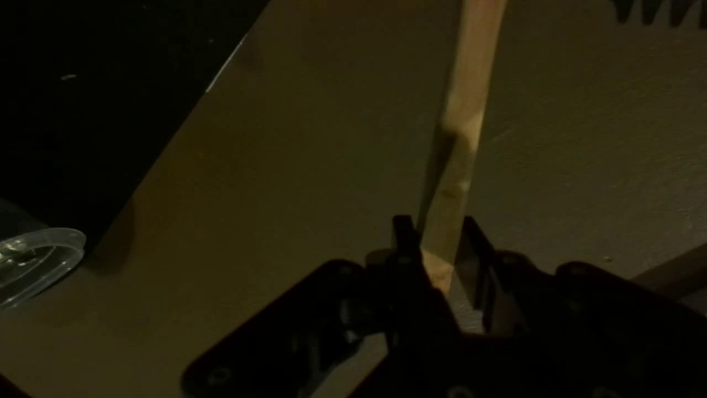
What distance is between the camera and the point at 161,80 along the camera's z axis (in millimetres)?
462

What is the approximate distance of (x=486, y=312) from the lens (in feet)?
0.44

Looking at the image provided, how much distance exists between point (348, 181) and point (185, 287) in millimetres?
383

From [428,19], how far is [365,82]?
0.09 m

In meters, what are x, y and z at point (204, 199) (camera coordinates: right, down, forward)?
(-0.230, 0.000, 0.616)

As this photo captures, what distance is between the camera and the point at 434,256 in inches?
6.18

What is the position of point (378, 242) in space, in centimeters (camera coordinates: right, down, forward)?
(3.0, 5.5, 51.9)

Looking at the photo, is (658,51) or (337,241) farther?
(337,241)

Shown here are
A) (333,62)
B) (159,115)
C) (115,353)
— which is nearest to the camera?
(333,62)

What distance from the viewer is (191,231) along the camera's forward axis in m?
0.65

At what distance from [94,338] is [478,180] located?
0.84m

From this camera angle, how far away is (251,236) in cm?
60.1

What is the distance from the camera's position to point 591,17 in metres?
0.34

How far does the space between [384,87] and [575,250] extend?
0.26 metres

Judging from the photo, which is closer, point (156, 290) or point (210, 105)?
point (210, 105)

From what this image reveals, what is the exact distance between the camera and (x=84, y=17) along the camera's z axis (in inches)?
12.73

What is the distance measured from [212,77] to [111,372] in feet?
2.27

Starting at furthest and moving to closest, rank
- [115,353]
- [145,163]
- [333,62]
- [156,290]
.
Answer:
[115,353], [156,290], [145,163], [333,62]

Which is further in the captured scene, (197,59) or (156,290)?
(156,290)

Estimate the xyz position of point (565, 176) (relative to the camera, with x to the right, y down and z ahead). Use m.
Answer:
(0.197, -0.022, 0.379)

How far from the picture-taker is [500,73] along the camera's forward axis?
0.36m

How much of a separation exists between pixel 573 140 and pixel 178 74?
1.413ft

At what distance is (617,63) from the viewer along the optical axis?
0.34 m
